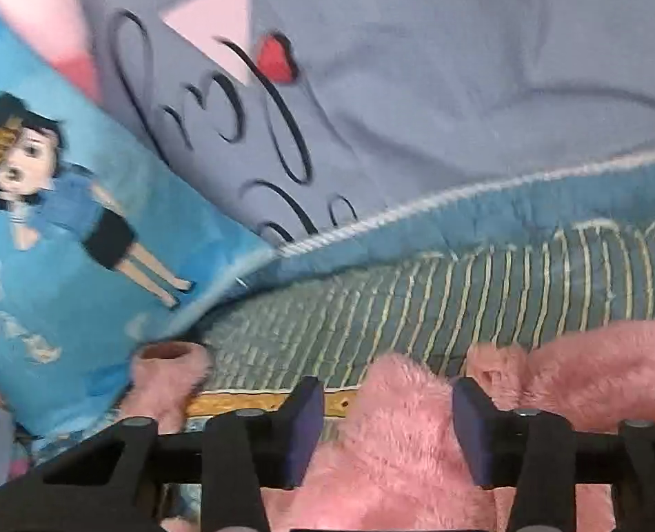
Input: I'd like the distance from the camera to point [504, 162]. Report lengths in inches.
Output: 15.0 in
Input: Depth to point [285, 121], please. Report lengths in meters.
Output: 0.442 m
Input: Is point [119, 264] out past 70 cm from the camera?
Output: no
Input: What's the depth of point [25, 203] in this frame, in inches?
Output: 17.0 in
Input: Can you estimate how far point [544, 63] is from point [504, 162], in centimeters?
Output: 8.6 cm
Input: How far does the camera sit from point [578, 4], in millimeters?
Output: 294 mm
